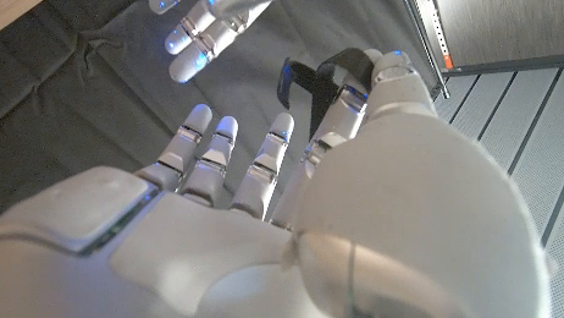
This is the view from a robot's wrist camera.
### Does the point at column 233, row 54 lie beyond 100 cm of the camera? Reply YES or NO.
NO.

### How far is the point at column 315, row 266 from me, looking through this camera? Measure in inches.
The range from the camera to the point at column 315, row 266 is 2 in.

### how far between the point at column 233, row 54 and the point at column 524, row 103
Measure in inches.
The 3D distance between the point at column 233, row 54 and the point at column 524, row 103 comes to 62 in.

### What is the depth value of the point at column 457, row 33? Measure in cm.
The distance between the lens and the point at column 457, row 33 is 171 cm.

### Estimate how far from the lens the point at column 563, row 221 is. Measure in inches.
The point at column 563, row 221 sits 44 in from the camera.

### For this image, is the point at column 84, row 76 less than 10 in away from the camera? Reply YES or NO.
NO.

